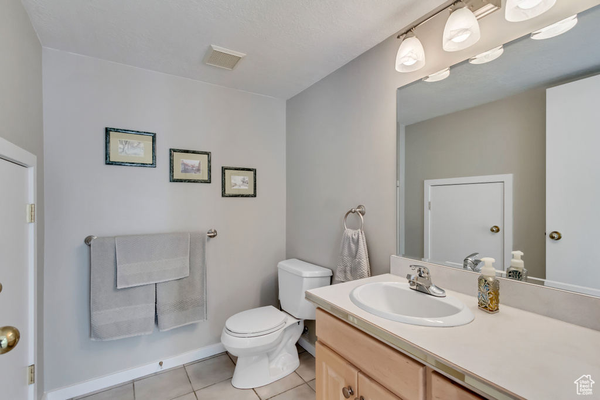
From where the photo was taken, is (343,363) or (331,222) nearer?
(343,363)

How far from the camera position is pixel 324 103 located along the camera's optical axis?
2.22 metres

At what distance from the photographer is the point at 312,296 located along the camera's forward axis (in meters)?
1.28

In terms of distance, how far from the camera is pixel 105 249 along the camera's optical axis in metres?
1.88

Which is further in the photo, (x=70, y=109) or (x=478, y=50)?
(x=70, y=109)

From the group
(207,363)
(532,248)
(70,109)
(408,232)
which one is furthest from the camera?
(207,363)

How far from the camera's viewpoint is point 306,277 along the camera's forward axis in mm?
2043

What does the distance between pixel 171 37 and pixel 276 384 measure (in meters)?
2.35

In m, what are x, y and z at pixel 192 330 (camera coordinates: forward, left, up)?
(2.25, 0.86, -1.04)

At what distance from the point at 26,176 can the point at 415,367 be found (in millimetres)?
1936

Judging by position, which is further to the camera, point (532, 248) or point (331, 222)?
point (331, 222)

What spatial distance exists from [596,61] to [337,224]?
149 centimetres

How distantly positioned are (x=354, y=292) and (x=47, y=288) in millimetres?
1922

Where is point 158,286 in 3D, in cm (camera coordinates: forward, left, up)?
(203, 102, -63)

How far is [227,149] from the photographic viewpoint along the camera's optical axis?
2.41 m

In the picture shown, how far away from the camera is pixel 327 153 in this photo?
2188mm

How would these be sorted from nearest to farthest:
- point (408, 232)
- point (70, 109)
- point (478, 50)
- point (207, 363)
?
point (478, 50), point (408, 232), point (70, 109), point (207, 363)

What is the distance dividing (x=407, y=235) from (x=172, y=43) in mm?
1824

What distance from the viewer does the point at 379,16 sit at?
1.50 metres

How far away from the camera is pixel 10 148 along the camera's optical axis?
1.16 m

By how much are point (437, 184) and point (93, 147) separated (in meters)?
2.18

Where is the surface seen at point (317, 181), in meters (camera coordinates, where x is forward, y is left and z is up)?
(2.29, -0.14, 0.15)

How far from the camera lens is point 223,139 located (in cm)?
240
